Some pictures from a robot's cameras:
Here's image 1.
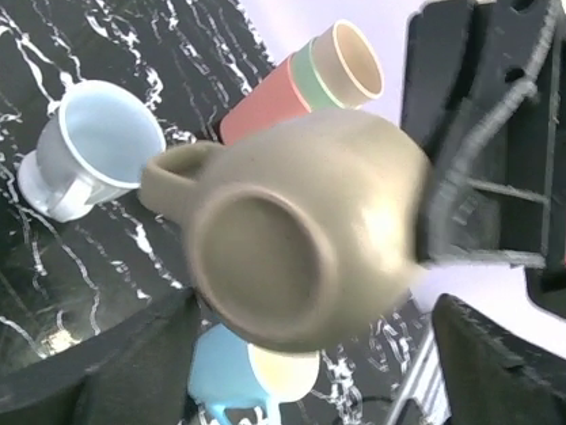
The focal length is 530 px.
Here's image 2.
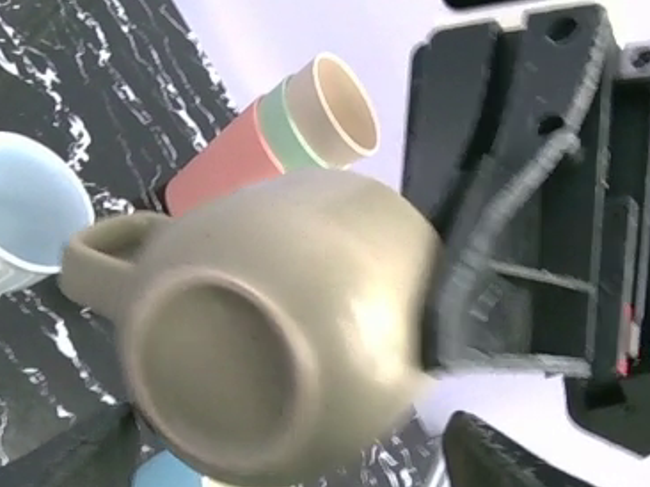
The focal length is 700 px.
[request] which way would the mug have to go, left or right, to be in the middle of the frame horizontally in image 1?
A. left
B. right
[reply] B.
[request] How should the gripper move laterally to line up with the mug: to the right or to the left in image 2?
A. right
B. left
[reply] B.
